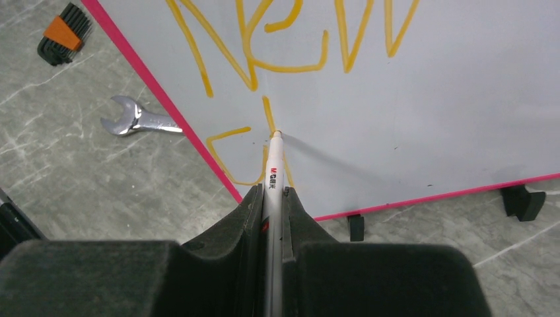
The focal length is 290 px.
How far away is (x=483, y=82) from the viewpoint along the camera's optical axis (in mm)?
160

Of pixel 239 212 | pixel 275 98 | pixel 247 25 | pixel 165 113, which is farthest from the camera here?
pixel 165 113

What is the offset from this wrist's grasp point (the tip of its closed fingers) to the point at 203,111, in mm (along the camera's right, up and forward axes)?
(-41, 45, 15)

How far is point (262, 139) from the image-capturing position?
0.19 meters

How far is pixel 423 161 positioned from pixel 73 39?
1.364 feet

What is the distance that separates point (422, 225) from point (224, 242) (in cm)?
26.2

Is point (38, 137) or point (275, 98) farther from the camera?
point (38, 137)

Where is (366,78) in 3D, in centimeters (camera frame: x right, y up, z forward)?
(4.4, 4.2, 15.3)

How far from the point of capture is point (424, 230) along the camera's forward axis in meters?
0.28

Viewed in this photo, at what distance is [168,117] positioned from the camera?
1.072 ft

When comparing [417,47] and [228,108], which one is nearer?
[417,47]

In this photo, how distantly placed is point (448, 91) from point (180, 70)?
0.482 ft

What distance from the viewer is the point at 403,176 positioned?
0.23 meters

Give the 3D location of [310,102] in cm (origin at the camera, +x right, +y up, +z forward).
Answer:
(1.5, 3.1, 16.3)

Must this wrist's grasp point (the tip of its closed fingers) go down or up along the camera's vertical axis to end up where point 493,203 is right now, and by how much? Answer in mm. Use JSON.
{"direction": "down", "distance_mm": 26}

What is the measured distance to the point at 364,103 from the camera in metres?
0.17

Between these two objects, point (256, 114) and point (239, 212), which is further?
point (256, 114)

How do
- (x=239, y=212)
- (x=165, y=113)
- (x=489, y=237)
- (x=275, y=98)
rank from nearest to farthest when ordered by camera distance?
(x=239, y=212)
(x=275, y=98)
(x=489, y=237)
(x=165, y=113)

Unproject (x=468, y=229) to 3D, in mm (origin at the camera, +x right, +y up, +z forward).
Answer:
(178, -70, 276)

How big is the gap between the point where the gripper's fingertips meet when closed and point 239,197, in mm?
95

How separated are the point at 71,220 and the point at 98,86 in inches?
6.47

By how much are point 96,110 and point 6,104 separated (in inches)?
5.08

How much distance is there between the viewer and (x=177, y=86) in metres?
0.15

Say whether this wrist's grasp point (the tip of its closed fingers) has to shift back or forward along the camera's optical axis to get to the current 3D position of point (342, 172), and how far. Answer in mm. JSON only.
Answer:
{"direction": "forward", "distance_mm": 71}

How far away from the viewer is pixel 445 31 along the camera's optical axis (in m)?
0.13

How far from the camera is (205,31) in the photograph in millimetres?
127

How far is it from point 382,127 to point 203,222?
0.720ft
